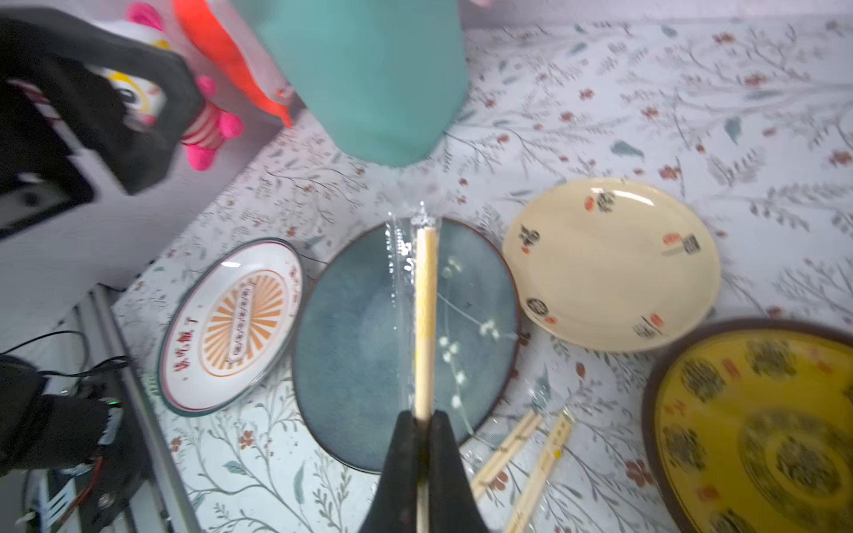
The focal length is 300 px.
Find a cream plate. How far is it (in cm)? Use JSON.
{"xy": [226, 337], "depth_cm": 35.3}
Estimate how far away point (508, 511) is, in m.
0.197
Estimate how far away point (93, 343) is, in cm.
44.8
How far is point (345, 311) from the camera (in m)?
0.307
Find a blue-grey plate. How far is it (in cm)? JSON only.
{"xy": [348, 343], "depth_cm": 29.0}
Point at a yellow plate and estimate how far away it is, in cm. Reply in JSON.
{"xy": [611, 256], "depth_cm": 25.4}
